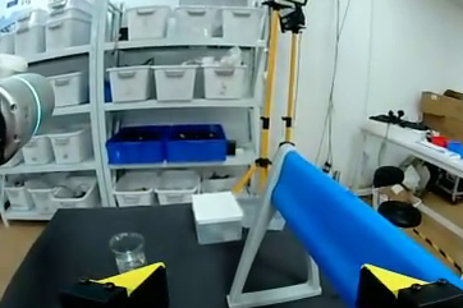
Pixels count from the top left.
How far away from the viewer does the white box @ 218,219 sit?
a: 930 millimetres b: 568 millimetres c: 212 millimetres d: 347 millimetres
b
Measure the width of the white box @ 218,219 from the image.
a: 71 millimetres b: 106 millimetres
b
